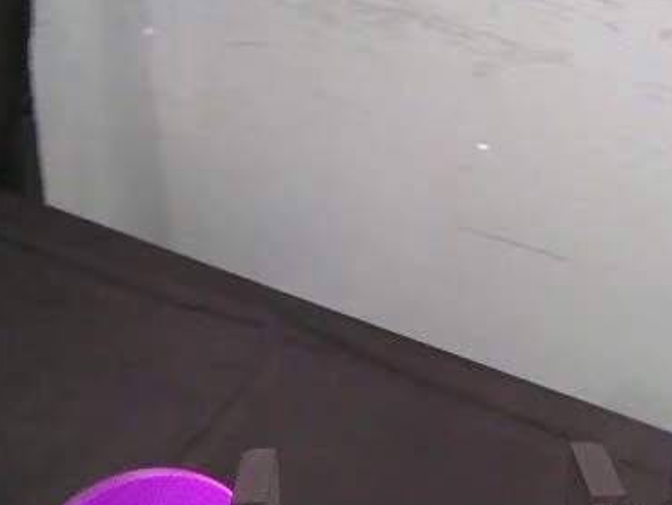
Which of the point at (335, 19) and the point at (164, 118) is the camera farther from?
the point at (164, 118)

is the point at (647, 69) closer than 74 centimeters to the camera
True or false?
true

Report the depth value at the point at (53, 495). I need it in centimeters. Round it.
35 centimeters

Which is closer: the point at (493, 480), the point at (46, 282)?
the point at (493, 480)

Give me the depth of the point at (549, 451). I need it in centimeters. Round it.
40 centimeters

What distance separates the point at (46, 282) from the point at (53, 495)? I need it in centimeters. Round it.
19 centimeters

